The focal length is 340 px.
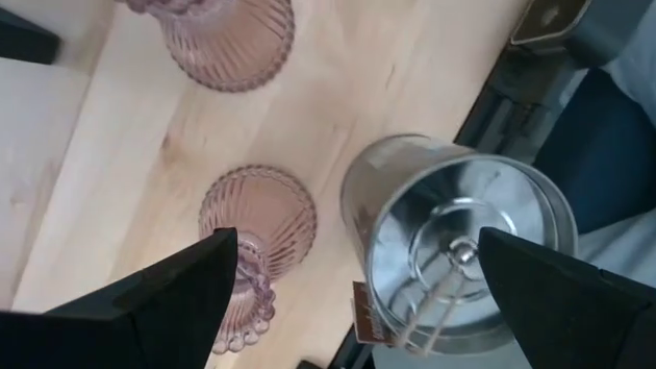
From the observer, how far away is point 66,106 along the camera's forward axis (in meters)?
0.18

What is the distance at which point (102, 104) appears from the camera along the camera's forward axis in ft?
0.60

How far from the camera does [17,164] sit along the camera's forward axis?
0.611 feet

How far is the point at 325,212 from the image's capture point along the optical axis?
20.4 centimetres

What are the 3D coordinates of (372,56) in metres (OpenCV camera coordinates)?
(0.025, -0.071, 0.188)

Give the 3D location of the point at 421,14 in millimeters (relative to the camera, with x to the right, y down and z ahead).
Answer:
(52, -94, 185)

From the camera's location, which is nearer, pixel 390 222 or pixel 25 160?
pixel 390 222

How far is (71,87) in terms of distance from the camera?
0.18 metres

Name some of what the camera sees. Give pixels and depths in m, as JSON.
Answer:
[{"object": "silver candle tin", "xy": [454, 241], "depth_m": 0.123}]

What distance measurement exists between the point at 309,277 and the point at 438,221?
0.11 metres

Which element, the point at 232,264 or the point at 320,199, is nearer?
the point at 232,264

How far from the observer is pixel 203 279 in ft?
0.27

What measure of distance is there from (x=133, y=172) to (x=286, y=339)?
0.14m

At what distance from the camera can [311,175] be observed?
19.9 cm

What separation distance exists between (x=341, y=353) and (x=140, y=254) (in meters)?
0.14

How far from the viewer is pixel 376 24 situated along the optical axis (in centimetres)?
18.5

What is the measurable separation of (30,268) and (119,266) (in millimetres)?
50

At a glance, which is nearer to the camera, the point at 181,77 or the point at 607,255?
the point at 181,77
